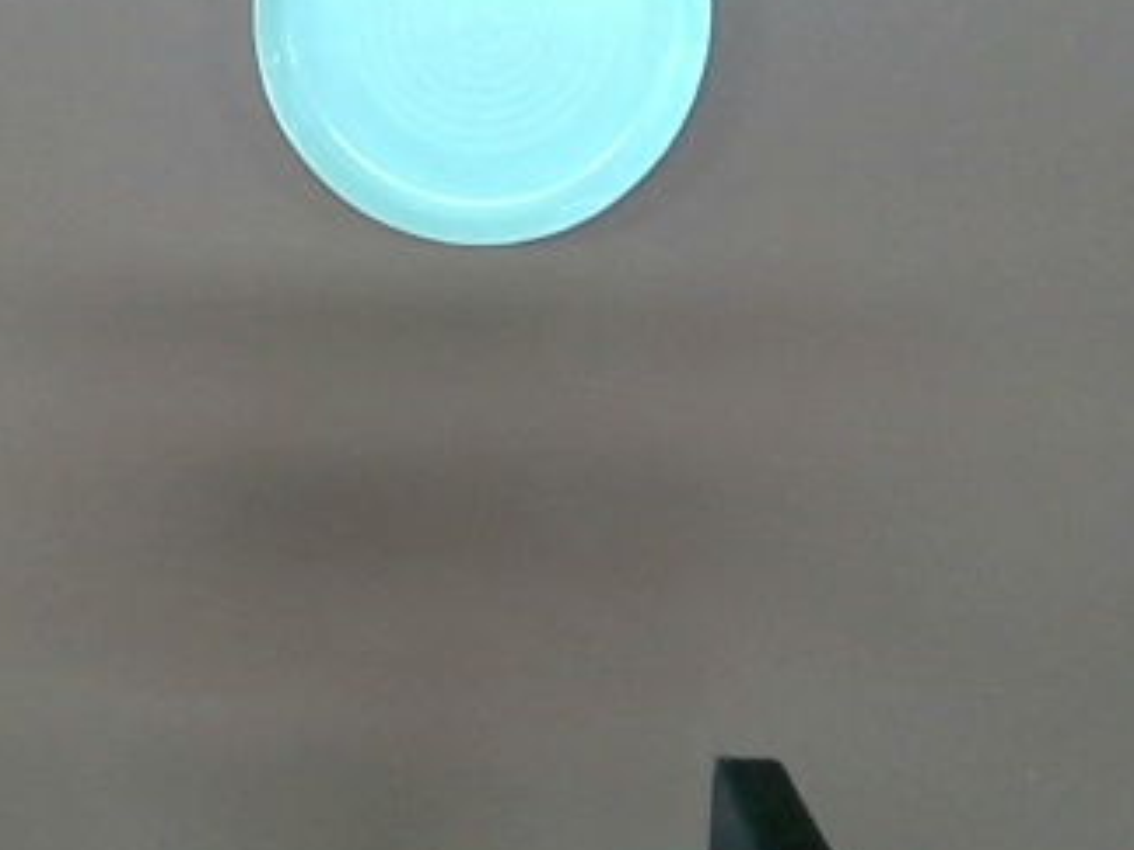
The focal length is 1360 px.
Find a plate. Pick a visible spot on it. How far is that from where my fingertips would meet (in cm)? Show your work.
Where the fingertips would meet: pixel (314, 786), depth ≈ 16.4 cm
Plate: pixel (484, 12), depth ≈ 55.5 cm
Forward = object depth - fingertip depth = 55.5 - 16.4 = 39.1 cm
Right of the fingertips ≈ 4.5 cm
Down from the fingertips ≈ -16.9 cm
Straight-line distance = √(forward² + right² + down²) = √(39.1² + 4.5² + (-16.9)²) = 42.8 cm
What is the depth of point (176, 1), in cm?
56.6
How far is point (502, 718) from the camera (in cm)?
62.6
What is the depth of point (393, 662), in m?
0.624
